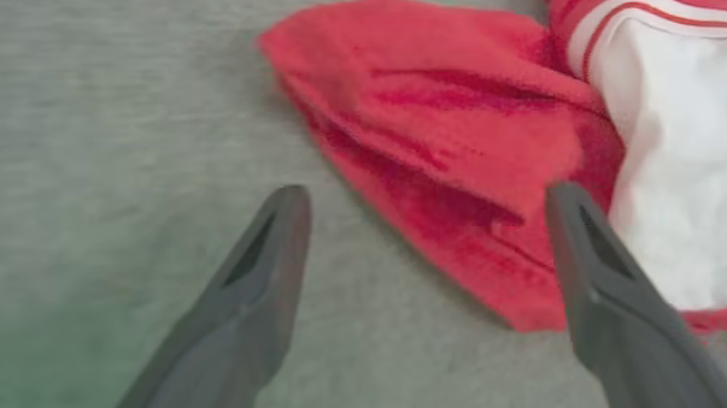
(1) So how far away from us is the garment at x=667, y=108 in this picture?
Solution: 15.5 cm
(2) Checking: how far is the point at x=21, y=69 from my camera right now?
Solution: 12.6 cm
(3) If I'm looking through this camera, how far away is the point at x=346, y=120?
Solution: 13.9 cm
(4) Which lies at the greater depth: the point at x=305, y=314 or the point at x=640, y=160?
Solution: the point at x=640, y=160
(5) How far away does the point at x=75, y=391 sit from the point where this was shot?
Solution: 11.2 cm
